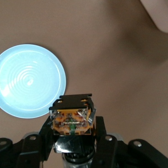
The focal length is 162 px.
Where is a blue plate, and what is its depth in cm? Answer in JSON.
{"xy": [27, 80], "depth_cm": 40.9}
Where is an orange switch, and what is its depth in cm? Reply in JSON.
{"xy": [73, 118], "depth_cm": 12.1}
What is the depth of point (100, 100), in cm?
44.8
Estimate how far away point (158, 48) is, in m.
0.46
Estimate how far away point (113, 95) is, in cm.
45.2
